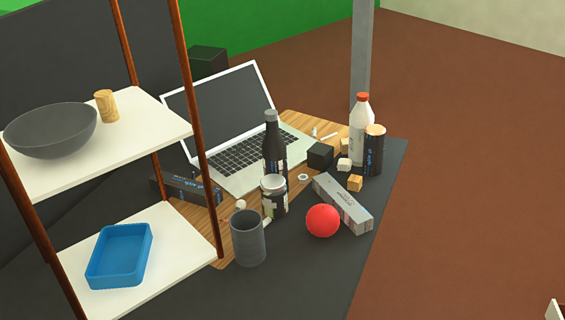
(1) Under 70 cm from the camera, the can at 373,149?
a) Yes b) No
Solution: b
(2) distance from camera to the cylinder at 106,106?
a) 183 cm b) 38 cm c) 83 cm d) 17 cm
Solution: c
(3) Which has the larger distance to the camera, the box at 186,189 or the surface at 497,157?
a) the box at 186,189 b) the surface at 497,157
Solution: b
